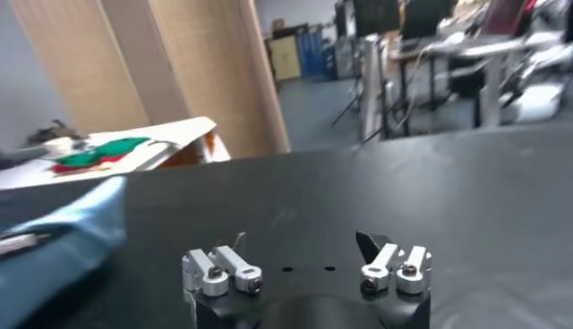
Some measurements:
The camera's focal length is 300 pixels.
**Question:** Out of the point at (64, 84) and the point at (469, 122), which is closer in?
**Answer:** The point at (64, 84) sits closer.

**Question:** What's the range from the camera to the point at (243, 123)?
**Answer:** The point at (243, 123) sits about 2.06 metres away.

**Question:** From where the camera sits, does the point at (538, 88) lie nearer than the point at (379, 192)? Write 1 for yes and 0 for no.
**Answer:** 0

